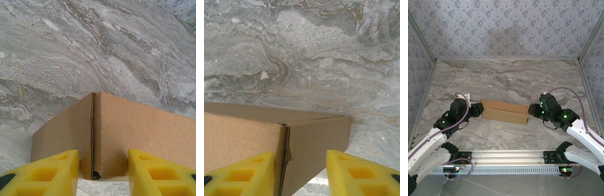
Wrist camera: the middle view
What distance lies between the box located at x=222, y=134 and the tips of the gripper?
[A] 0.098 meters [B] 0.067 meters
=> B
